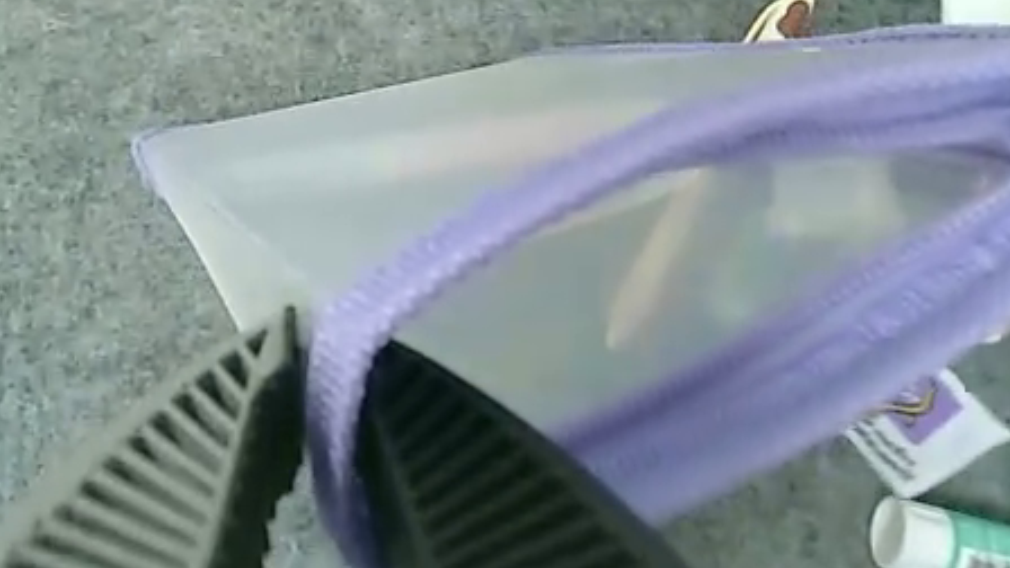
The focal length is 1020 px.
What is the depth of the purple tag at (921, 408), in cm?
30.1
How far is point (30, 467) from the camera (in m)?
0.29
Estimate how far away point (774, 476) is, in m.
0.29
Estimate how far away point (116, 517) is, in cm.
9.3
